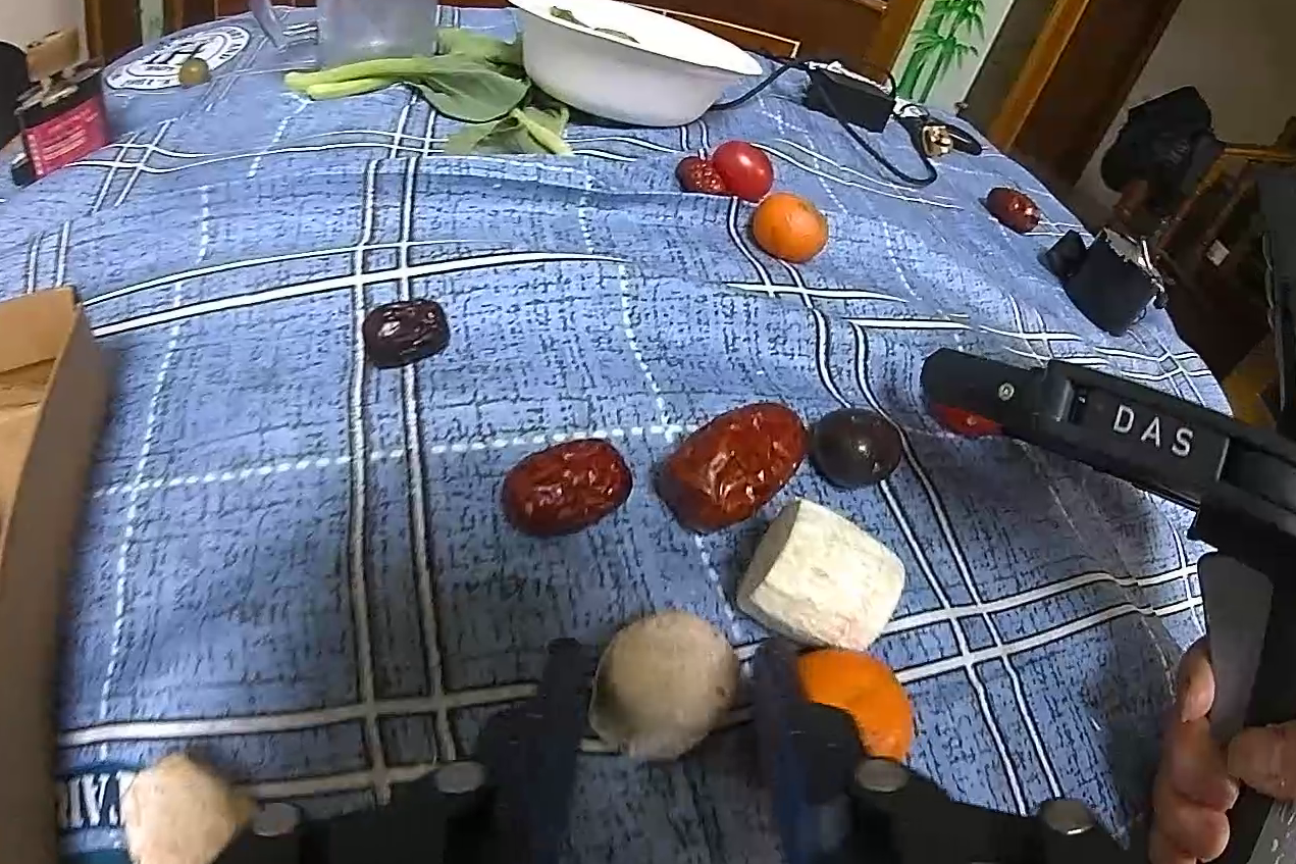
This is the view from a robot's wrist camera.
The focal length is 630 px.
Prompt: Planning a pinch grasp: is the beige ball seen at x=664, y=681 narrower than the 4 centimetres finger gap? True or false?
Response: True

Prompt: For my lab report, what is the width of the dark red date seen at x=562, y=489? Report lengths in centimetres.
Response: 2.1 centimetres

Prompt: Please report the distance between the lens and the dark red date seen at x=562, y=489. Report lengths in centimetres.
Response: 14.5 centimetres

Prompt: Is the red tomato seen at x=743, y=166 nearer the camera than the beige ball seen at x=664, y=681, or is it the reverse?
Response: The beige ball

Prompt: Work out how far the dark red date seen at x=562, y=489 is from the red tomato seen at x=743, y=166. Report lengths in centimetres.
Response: 20.5 centimetres

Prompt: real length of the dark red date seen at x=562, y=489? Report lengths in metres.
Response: 0.032 metres

